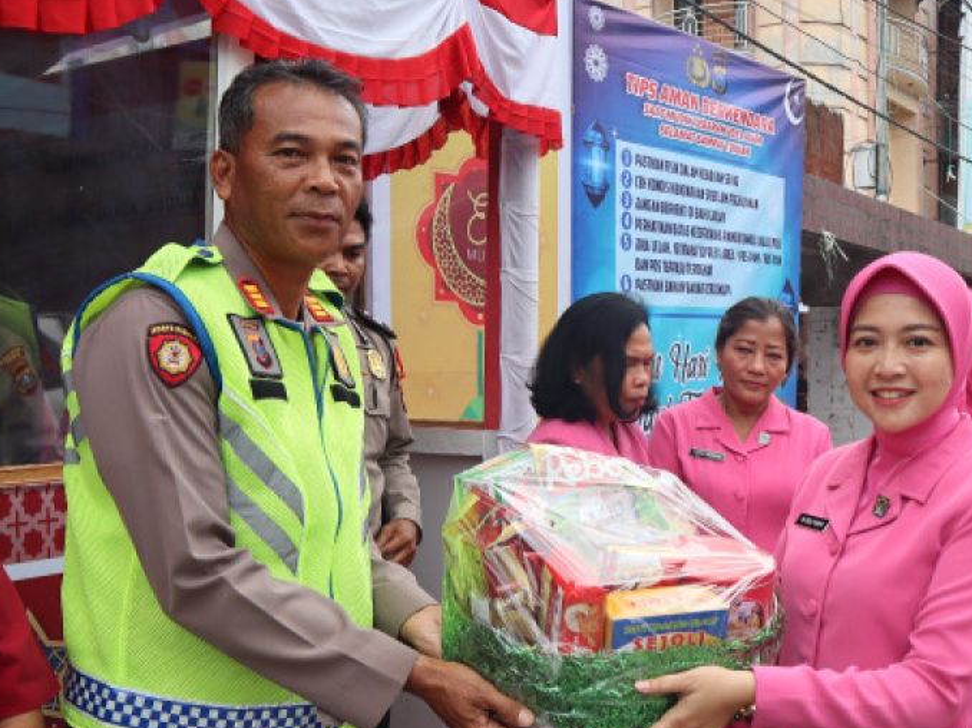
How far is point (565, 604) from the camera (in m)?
1.611
